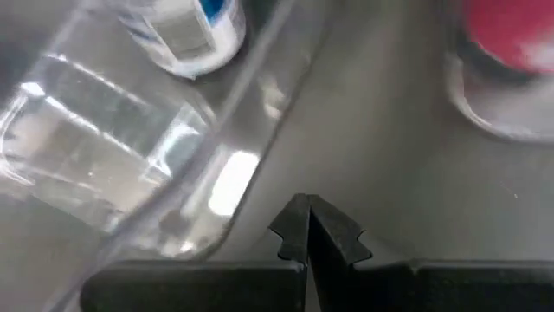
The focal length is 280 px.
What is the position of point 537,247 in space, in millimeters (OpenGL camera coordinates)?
(122, -42, -132)

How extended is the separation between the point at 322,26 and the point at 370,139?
0.238 ft

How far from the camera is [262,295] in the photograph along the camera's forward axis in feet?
0.12

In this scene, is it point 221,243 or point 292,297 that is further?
point 221,243

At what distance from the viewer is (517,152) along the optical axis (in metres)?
0.14

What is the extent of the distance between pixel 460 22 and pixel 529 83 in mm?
50

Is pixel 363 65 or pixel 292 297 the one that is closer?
pixel 292 297

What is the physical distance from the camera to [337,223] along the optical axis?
0.258 ft

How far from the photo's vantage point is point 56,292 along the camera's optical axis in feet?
0.46

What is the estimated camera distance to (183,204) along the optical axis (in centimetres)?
14.6

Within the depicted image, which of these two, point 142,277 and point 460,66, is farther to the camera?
point 460,66

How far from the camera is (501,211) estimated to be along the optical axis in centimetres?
13.5

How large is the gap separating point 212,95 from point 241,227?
74 millimetres

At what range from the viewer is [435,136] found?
0.14 metres

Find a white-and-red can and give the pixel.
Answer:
(506,44)

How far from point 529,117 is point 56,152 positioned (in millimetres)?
256

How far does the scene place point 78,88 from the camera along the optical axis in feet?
0.54

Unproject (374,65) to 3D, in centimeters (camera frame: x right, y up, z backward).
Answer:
(5.2, 5.2, -15.5)
